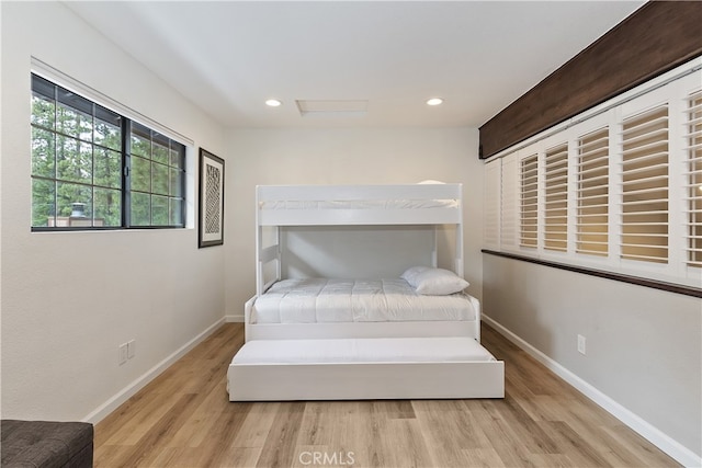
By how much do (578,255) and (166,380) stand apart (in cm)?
317

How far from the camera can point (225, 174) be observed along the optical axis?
13.0 ft

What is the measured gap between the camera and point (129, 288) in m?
2.26

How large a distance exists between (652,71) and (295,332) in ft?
8.85

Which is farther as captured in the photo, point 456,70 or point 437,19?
point 456,70

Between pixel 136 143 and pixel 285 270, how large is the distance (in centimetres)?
203

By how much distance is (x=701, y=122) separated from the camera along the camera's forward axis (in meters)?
1.56

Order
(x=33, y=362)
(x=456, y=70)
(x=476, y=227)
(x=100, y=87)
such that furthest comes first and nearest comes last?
(x=476, y=227) > (x=456, y=70) > (x=100, y=87) > (x=33, y=362)

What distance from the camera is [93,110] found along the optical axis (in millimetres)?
2086

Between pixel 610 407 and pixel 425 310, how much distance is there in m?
1.24

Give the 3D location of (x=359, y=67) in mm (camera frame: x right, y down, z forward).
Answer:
(59, -1205, 2406)

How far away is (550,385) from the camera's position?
7.82ft

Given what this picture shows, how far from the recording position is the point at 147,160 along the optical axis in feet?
8.64

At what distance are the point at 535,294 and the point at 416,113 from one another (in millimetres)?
2044

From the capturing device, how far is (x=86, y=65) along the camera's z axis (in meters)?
1.90

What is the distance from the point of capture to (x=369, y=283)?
10.9 ft

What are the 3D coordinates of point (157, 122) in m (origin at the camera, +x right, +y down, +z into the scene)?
(-1.50, -0.87, 2.58)

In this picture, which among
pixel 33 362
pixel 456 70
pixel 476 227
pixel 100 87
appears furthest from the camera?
pixel 476 227

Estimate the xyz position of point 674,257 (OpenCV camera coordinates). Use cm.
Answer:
(162, 12, 167)

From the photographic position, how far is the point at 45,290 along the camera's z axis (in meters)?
1.64

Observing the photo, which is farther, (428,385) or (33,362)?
(428,385)

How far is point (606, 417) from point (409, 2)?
2606 mm
